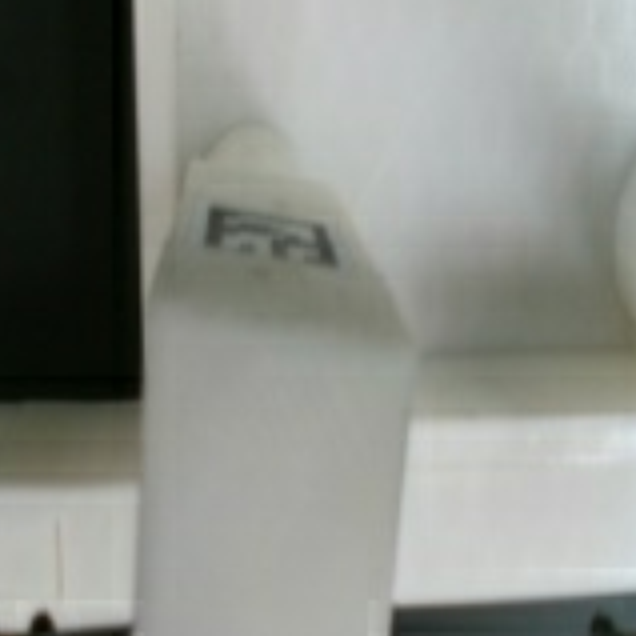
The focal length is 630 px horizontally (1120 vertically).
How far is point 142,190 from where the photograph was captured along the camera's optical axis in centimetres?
13.2

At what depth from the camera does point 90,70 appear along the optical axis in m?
0.155

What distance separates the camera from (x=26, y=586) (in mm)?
143

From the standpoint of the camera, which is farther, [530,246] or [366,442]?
[530,246]

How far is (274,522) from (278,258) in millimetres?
25

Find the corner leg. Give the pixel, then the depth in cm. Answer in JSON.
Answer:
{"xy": [266, 458], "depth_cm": 7.4}

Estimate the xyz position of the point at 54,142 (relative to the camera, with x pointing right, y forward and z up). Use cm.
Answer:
(-6.6, 15.6, 2.5)

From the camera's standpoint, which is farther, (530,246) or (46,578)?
(530,246)

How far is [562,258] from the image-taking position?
0.576ft

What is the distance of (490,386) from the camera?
164 mm

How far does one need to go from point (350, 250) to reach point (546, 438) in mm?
76

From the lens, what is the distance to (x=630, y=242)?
6.70 inches

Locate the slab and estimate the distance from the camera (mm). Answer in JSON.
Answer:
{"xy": [506, 98], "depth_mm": 167}

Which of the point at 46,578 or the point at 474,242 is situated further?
the point at 474,242

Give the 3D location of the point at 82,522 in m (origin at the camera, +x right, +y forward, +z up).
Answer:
(-0.054, 0.143, -0.027)

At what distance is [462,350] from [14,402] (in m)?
0.121

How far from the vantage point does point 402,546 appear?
0.154 m

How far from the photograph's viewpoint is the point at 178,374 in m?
0.071

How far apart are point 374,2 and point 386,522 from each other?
0.328 ft
